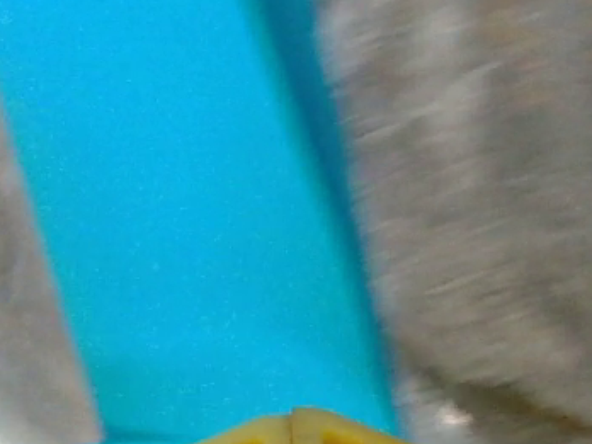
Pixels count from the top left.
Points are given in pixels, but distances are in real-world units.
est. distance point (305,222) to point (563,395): 4 cm
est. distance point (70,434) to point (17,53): 11 cm
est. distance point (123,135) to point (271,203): 4 cm
